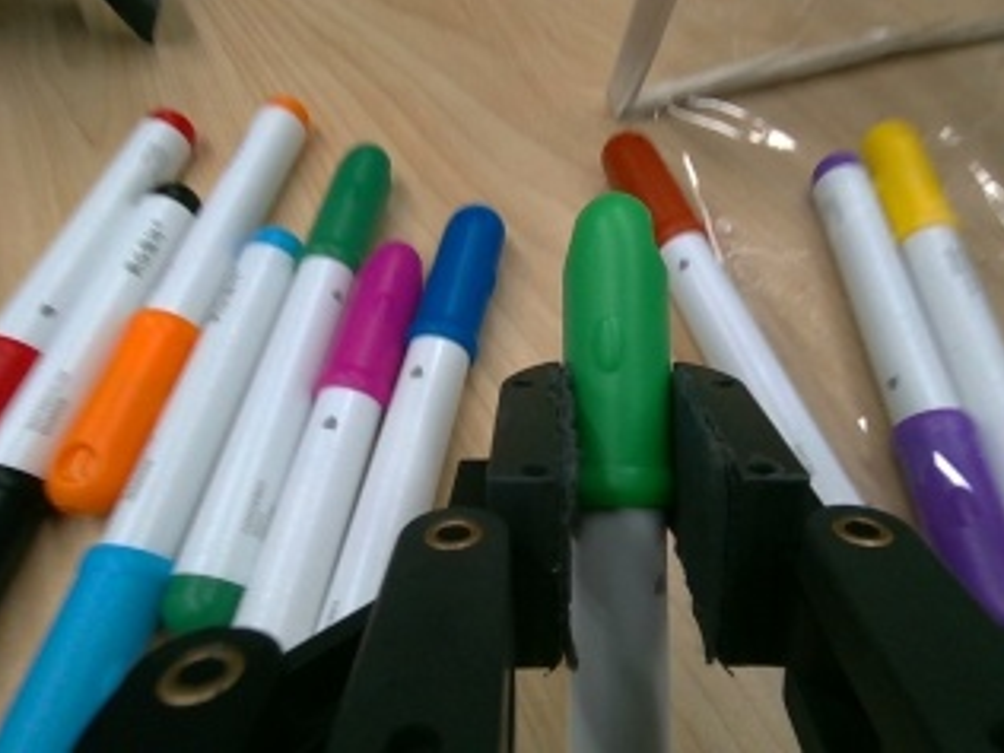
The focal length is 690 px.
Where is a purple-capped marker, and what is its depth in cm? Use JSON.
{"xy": [284, 592], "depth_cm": 12.8}
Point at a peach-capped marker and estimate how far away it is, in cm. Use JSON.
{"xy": [106, 436], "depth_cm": 14.4}
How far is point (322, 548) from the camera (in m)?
0.134
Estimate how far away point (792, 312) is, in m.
0.182
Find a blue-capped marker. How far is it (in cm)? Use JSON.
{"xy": [395, 497], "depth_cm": 13.9}
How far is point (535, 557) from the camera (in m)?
0.073
